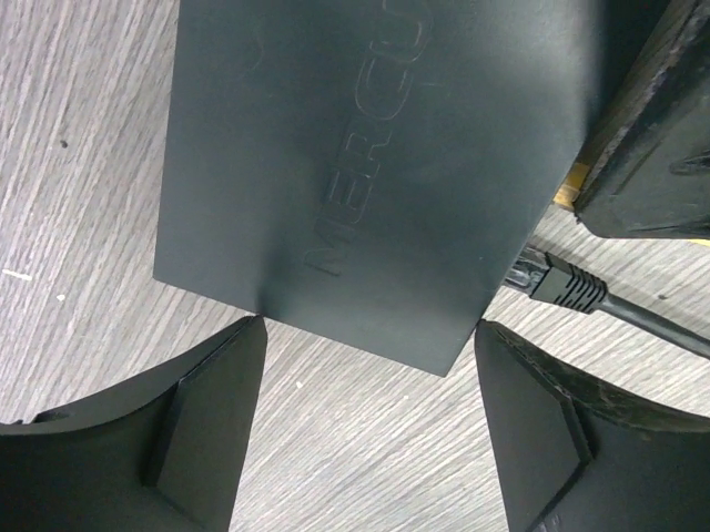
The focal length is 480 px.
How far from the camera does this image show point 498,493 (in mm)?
228

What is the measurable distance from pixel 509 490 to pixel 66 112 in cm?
16.8

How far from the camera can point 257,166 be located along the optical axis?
0.405ft

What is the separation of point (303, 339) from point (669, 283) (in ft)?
0.437

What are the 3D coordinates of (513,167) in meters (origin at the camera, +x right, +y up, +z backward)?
(0.038, 0.024, -0.114)

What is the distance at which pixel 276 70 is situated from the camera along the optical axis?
110 millimetres

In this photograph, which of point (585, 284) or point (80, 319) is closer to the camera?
point (585, 284)

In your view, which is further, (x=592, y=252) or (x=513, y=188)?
(x=592, y=252)

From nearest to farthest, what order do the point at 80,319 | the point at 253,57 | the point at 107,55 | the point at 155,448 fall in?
the point at 155,448
the point at 253,57
the point at 107,55
the point at 80,319

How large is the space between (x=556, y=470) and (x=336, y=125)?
0.283 ft

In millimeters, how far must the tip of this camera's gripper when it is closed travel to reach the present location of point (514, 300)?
57

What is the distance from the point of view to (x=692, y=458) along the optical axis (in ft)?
0.150

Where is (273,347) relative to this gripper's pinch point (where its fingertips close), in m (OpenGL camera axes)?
(-0.037, -0.014, -0.046)

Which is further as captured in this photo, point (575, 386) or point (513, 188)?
point (513, 188)

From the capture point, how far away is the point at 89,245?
18.1 centimetres

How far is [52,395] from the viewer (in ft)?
0.760

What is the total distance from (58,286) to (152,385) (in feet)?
0.427

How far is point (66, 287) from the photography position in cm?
19.3

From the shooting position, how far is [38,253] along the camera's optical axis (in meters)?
0.186

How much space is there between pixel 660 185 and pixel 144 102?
14.2 centimetres

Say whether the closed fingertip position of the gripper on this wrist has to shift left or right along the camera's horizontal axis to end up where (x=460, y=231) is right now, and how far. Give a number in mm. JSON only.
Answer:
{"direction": "right", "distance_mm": 24}

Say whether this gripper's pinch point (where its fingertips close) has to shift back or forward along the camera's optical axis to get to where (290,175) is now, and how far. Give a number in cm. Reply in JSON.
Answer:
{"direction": "back", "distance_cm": 2.6}

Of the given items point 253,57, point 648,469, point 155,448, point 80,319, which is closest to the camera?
point 648,469

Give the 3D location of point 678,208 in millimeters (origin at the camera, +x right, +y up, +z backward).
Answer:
(72, 13, -103)

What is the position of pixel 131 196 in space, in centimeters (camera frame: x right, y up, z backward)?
(-7.6, 2.4, -16.7)

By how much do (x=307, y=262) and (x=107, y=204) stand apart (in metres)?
0.082

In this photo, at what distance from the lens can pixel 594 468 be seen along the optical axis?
0.219ft
